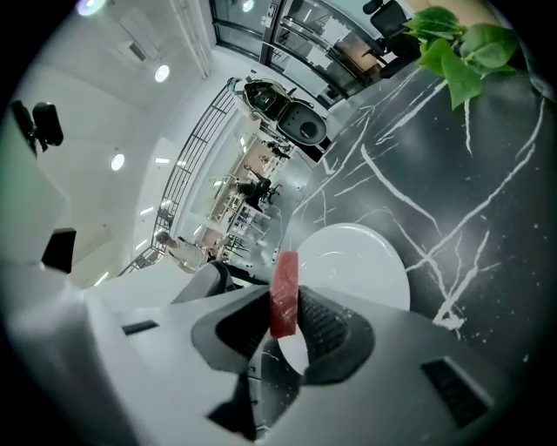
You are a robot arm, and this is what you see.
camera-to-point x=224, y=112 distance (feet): 10.8
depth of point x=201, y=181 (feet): 12.2
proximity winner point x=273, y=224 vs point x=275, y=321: point x=275, y=321
